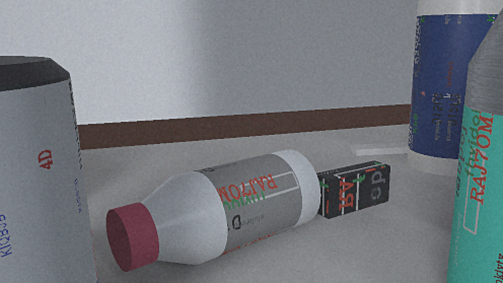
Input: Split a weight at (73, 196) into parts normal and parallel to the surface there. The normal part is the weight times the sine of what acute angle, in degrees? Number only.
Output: 0
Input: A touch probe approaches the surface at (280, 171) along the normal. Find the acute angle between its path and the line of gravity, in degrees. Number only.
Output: 39
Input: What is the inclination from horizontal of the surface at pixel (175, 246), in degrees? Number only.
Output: 77
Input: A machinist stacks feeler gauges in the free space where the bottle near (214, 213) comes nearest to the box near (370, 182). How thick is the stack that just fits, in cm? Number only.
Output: 1.8
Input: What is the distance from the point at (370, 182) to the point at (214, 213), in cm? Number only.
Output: 12.6
